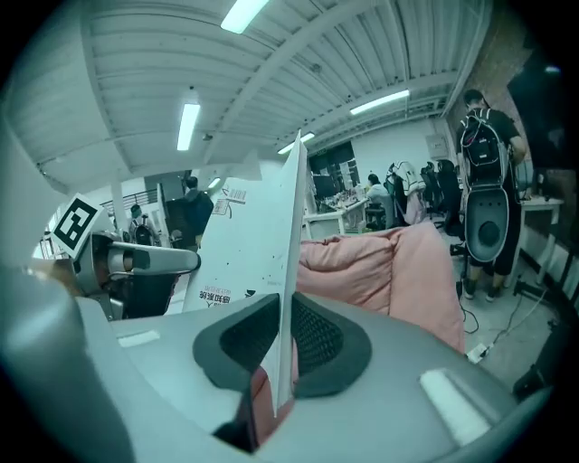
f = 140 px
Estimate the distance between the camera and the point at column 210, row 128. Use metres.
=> 2.23 m.
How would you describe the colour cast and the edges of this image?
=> The image has a cool, bluish-green tint, and its corners fade to black.
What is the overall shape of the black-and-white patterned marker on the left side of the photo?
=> Square
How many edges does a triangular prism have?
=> Nine edges
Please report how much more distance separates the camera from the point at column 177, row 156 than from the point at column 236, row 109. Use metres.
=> 0.96 m.
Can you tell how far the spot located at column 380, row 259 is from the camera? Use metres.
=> 0.32 m.
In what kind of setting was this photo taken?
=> It was taken indoors, in what appears to be an office or workshop with desks and people in the background.
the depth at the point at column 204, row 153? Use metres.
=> 3.08 m.
